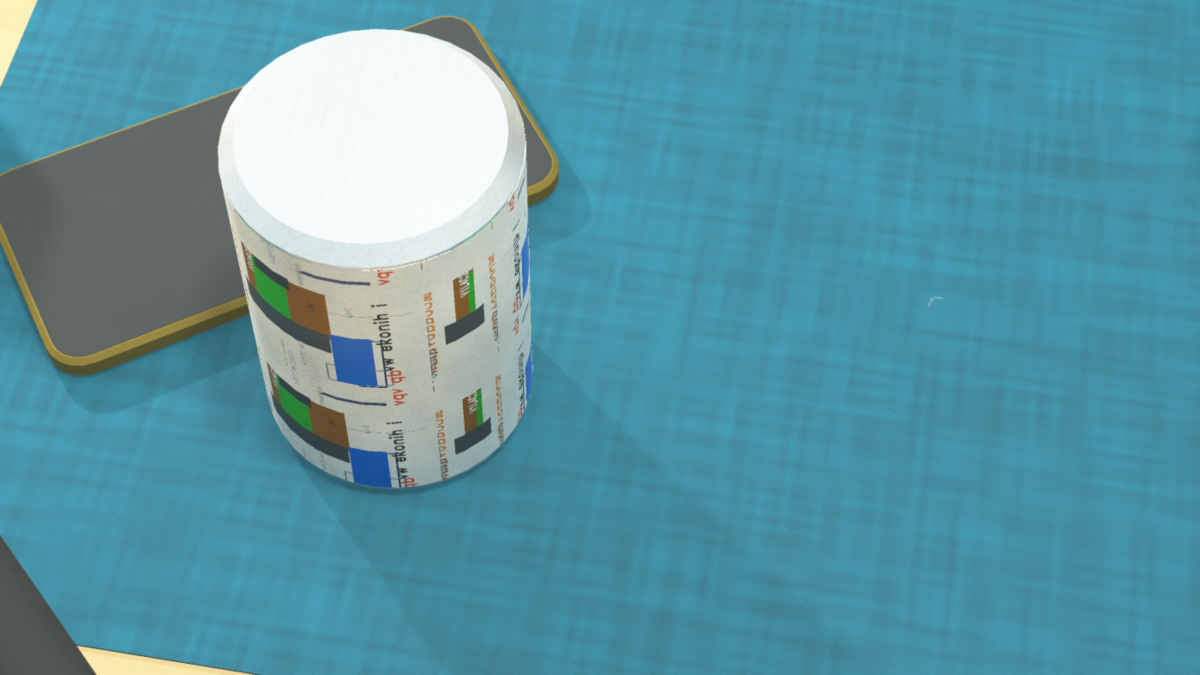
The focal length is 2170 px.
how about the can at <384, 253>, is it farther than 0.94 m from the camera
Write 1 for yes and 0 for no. 0
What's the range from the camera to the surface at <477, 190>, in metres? 0.511
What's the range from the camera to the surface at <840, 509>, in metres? 0.590
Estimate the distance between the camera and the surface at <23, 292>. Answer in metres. 0.619
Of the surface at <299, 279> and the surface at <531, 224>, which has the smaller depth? surface at <299, 279>
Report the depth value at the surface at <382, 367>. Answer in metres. 0.538
